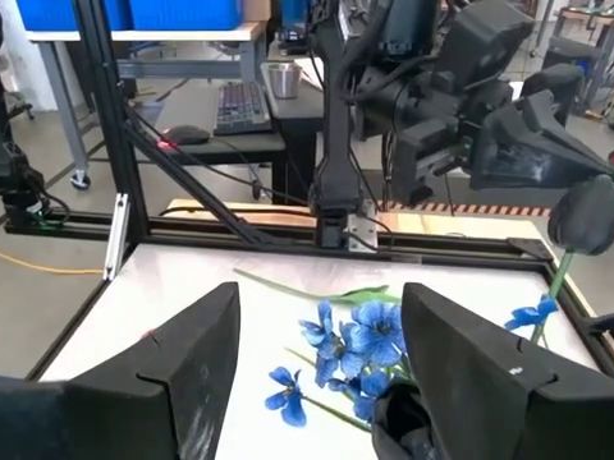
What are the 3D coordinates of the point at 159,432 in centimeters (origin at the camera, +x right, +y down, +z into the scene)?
(-2.0, 2.8, 5.5)

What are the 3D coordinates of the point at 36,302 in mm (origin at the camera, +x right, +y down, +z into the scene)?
(-1241, 331, 1809)

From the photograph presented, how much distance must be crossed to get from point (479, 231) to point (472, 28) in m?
0.585

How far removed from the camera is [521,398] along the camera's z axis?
0.062 metres

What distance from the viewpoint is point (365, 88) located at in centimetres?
38.6

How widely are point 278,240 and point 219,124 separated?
1.573ft

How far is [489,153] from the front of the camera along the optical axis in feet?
0.976

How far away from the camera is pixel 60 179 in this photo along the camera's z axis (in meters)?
2.925

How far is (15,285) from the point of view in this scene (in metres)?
1.903

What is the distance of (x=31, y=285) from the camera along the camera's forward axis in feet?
6.258

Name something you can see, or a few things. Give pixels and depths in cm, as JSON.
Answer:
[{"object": "dark bud", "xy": [583, 214], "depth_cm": 27.4}]

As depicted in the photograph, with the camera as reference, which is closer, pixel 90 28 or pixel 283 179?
pixel 90 28

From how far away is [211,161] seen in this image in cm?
103.5

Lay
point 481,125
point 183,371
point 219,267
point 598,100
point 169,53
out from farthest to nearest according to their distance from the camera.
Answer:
point 598,100 > point 169,53 > point 219,267 > point 481,125 > point 183,371

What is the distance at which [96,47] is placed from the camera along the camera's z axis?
1.927ft

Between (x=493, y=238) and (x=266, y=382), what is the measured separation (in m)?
0.510

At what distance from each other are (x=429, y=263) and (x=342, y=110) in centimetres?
30.8

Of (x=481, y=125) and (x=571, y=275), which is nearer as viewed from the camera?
(x=481, y=125)
